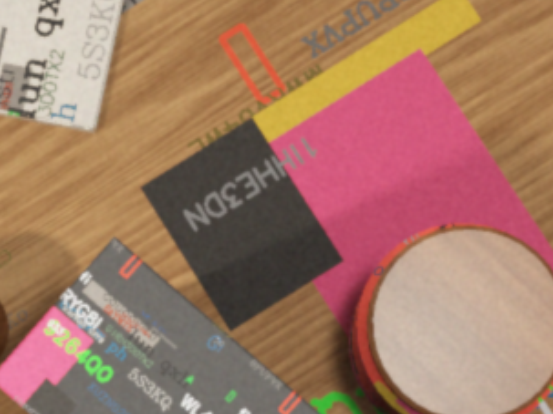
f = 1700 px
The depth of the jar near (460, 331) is 0.61 meters.
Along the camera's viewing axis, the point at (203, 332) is 0.53 meters out.
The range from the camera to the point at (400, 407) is 0.62 meters.
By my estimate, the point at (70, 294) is 0.53 meters from the camera.
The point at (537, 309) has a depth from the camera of 0.61 meters.
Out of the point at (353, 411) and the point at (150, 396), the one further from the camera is the point at (353, 411).
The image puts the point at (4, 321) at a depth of 0.72 meters.
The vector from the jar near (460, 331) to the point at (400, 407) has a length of 0.04 meters.
